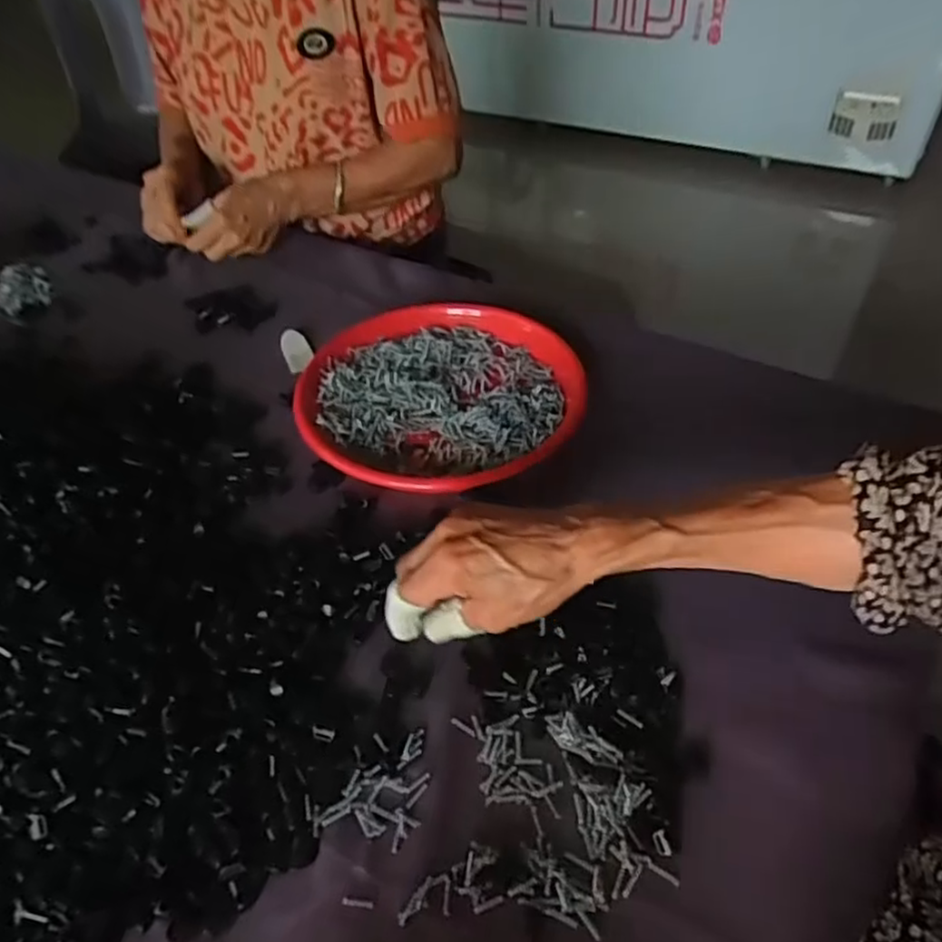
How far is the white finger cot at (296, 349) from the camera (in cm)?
69.1
